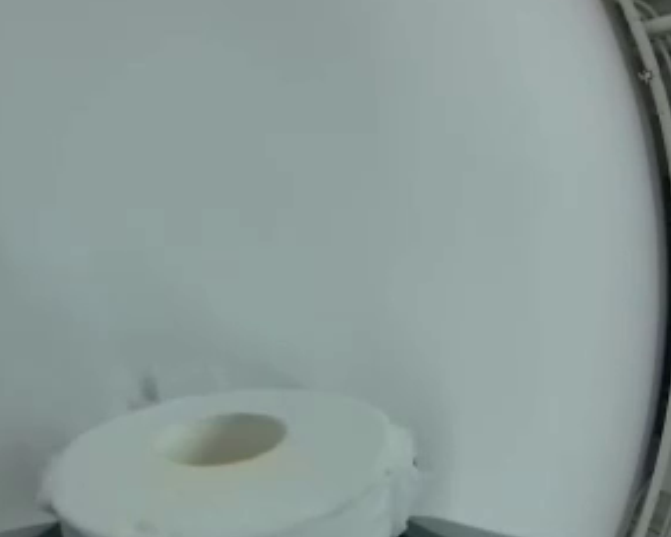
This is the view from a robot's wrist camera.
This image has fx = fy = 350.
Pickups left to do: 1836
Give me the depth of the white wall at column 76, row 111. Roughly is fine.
About 7 in

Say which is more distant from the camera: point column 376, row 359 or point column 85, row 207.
Point column 376, row 359

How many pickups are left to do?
There are 1836 pickups left to do.

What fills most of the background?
A plain, pale surface

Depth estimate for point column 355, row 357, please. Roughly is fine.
About 12 in

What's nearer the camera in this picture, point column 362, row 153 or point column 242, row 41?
Point column 242, row 41

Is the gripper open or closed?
Open, around a white roll

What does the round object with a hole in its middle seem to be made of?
Soft white paper

